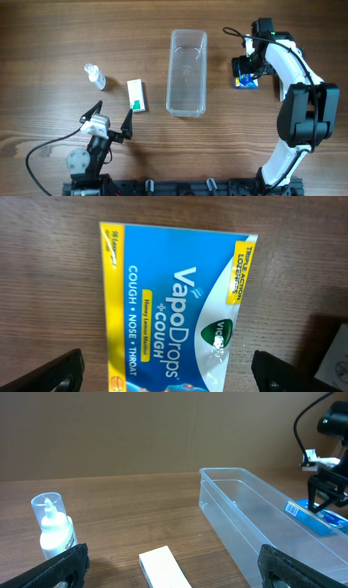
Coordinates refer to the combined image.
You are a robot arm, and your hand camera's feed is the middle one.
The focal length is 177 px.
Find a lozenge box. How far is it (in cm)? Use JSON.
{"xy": [174, 305], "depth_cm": 9.8}
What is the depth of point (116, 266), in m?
0.092
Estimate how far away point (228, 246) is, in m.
0.092
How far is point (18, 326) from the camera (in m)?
0.135
